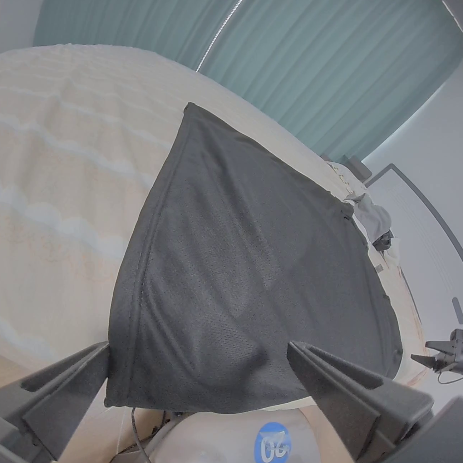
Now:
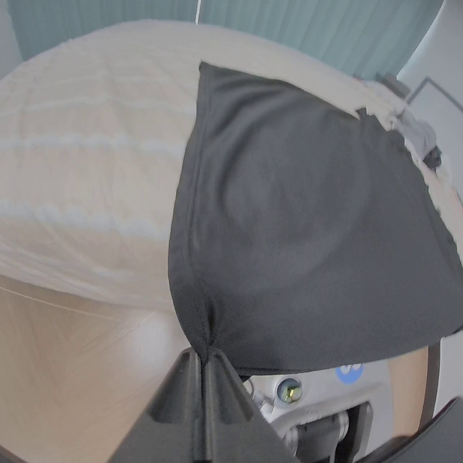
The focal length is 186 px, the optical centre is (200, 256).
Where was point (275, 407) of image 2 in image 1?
out of view
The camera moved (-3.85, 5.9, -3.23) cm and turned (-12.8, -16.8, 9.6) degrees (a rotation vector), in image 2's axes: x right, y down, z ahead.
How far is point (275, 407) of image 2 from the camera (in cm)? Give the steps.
In image 1: out of view, so can't triangulate
Depth by eye ≈ 22.8 cm
